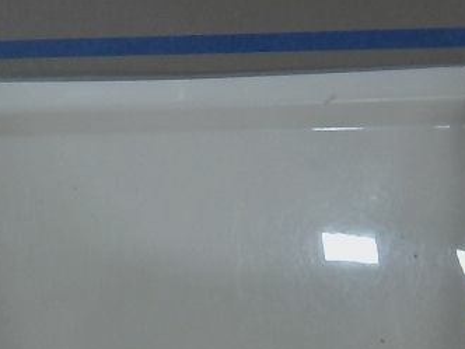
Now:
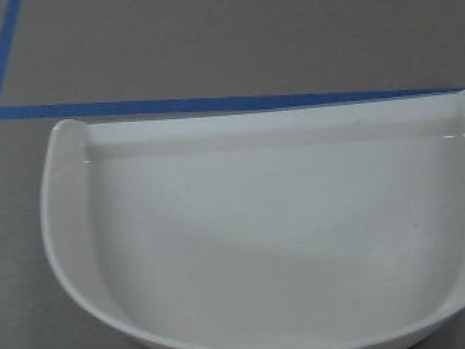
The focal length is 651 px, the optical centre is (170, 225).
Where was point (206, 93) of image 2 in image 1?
[128, 32]
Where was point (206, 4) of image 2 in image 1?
out of view
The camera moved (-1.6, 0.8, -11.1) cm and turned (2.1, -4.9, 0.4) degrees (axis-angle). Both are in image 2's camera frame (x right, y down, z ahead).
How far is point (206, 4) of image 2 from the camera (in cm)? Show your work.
Match in image 1: out of view, so can't triangulate
Depth ≈ 42.6 cm
